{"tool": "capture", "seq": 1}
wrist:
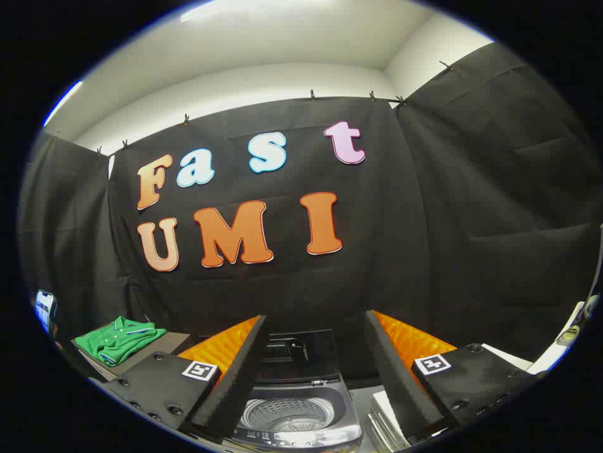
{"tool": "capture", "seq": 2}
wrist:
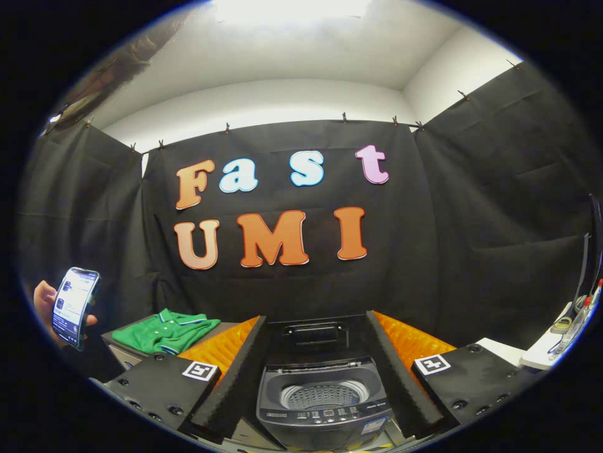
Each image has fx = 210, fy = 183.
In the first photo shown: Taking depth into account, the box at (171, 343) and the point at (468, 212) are 129 cm apart.
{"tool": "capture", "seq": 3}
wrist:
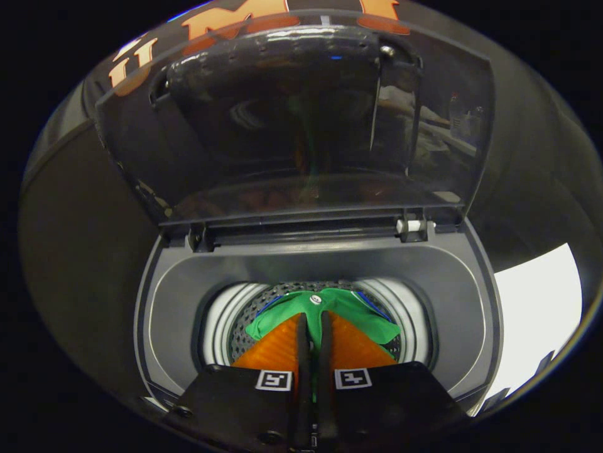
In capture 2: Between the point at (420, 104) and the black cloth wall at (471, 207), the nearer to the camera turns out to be the black cloth wall at (471, 207).
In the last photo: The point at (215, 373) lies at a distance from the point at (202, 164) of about 18 cm.
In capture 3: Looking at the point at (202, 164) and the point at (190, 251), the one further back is the point at (190, 251).
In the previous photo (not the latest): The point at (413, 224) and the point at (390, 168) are 43 cm apart.
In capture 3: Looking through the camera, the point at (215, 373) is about 6 cm away.
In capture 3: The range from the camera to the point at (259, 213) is 20 cm.
